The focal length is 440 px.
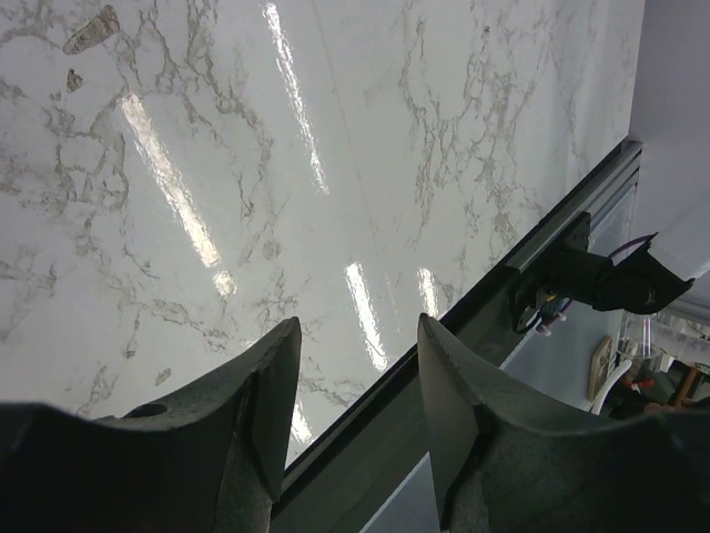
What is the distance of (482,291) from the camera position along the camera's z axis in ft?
1.552

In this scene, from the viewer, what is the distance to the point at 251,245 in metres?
0.253

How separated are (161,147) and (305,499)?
29.4 centimetres

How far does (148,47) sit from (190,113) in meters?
0.032

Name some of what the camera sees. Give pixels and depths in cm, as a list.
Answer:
- black rail [540,247]: 52.3 cm

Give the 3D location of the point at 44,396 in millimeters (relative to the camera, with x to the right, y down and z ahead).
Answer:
(-147, 60, 200)

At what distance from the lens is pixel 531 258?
20.24 inches

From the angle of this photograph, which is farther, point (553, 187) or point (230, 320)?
point (553, 187)

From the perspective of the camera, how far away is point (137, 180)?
200 mm

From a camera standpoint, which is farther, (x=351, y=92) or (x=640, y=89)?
(x=640, y=89)

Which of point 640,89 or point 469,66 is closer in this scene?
point 469,66

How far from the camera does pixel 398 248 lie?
0.347 m

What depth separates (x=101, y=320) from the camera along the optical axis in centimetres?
20.8

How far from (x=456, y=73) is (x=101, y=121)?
9.96 inches

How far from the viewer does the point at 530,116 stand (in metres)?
0.428

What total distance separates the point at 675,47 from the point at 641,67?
1.80 inches

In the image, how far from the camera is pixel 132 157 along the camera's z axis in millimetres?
196

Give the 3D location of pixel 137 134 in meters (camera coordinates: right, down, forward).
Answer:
(-0.102, -0.060, 0.195)
